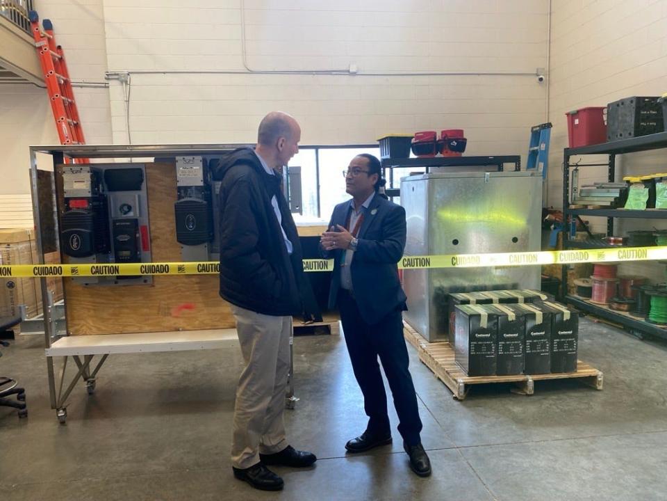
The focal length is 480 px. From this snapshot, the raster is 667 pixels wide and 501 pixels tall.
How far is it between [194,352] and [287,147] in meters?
3.04

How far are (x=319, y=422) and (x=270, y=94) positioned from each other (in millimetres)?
4948

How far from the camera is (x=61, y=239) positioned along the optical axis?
3303mm

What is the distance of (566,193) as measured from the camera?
19.4 feet

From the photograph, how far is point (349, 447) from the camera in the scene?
2.79 metres

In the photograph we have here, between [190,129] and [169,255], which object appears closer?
[169,255]

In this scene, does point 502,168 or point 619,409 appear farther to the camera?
point 502,168

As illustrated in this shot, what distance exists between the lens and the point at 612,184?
204 inches

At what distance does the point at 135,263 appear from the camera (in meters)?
3.32

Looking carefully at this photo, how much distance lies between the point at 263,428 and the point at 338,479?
47 centimetres

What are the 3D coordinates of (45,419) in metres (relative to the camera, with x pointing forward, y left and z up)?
(3.32, 1.99, -1.16)

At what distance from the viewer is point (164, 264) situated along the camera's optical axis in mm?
3262

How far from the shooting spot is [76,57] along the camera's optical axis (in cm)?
650

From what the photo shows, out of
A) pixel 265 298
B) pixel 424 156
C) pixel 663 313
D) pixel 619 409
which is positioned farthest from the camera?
pixel 424 156

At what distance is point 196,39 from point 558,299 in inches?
233

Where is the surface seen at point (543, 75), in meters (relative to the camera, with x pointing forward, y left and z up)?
(7.12, -3.12, 2.59)

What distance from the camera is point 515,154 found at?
23.6 ft

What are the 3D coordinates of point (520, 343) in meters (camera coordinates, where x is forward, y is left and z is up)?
(3.56, -1.39, -0.69)

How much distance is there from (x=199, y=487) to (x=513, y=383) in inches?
94.7

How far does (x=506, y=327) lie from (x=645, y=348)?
2.03m

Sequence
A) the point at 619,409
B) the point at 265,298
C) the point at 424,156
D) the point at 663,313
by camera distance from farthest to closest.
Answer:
the point at 424,156
the point at 663,313
the point at 619,409
the point at 265,298

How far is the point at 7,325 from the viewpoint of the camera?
130 inches

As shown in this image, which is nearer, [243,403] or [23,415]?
[243,403]
